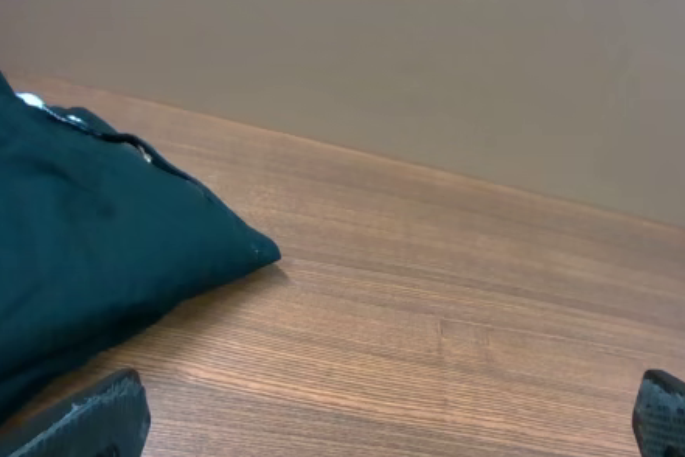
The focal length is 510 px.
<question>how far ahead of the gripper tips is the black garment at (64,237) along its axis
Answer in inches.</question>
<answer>About 6.5 in.</answer>
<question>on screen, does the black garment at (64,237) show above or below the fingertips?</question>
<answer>In the frame, the black garment at (64,237) is above the fingertips.</answer>
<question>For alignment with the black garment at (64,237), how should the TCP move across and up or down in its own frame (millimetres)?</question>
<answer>Move 177 mm to the left and 56 mm down.</answer>
